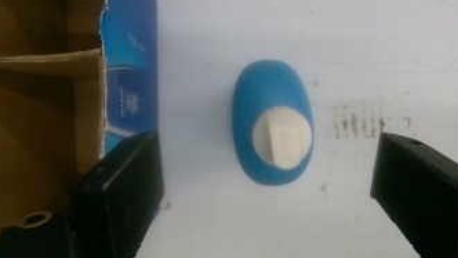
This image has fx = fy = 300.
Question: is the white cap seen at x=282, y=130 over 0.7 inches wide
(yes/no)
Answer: yes

